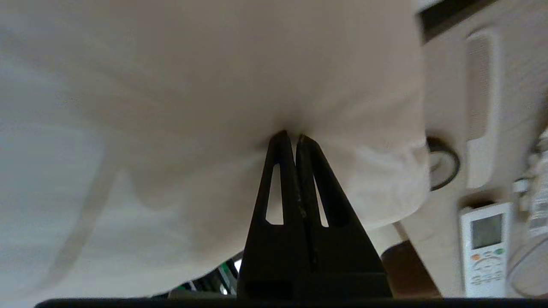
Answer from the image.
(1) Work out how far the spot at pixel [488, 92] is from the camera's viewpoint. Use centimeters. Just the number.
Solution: 26.0
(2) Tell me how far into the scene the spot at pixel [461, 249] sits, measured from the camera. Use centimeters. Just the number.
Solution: 37.2
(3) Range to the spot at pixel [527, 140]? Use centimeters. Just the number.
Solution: 29.1
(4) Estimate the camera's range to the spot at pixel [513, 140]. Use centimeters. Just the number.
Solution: 29.0
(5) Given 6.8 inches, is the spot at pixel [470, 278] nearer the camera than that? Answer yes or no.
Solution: no
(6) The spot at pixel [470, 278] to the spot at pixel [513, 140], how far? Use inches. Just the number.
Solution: 8.8
